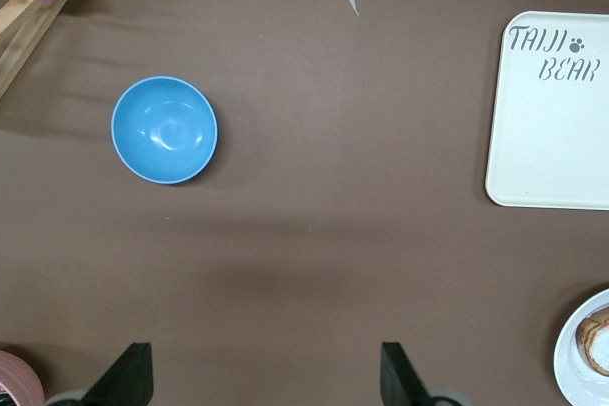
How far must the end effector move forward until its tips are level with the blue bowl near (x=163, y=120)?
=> In the gripper's forward direction, the gap from the tips to the blue bowl measures 373 millimeters.
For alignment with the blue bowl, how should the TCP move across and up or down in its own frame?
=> In the wrist camera view, aligning the jaws with the blue bowl takes a move of 165 millimeters to the left and 144 millimeters up.
